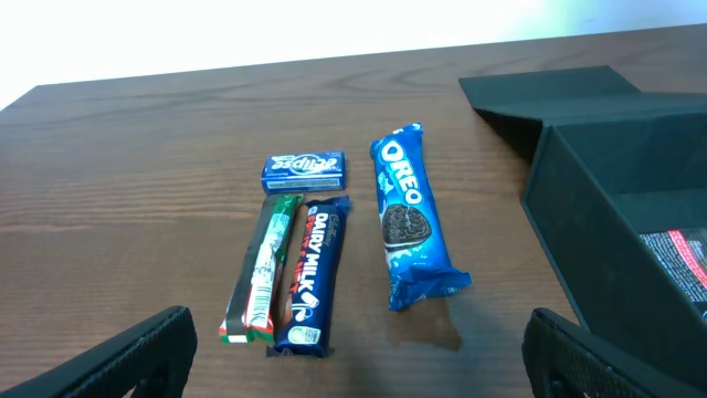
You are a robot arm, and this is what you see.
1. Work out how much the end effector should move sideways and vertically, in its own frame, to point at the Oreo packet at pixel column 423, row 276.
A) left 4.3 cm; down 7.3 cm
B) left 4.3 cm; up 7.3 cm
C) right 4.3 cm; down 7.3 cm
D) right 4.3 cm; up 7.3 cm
C
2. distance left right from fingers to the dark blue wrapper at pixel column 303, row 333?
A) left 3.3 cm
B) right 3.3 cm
A
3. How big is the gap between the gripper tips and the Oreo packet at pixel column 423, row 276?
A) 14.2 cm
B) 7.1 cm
A
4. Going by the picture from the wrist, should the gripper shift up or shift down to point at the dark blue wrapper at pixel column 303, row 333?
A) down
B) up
A
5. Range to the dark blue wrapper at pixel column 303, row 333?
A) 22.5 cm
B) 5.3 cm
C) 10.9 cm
A
